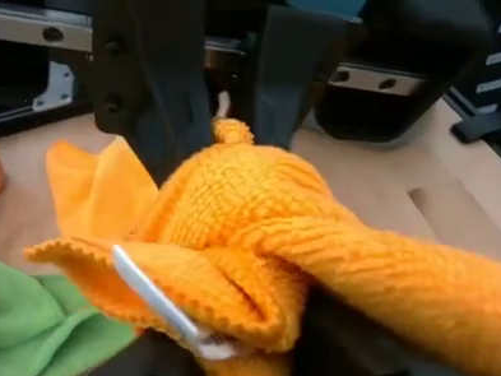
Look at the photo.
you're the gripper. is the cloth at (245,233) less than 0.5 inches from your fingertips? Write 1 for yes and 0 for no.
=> 0
